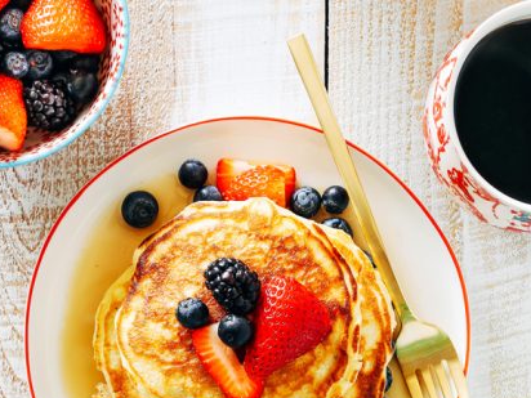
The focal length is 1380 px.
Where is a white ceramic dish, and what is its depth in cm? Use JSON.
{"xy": [316, 171], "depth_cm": 65.5}
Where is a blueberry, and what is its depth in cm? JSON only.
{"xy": [139, 209], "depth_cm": 64.4}
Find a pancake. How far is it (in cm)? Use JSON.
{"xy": [183, 278], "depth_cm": 62.6}
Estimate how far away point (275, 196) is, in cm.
64.6
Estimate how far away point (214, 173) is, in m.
0.65
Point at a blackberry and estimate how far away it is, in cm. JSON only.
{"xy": [232, 285], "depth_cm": 59.9}
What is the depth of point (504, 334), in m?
0.68
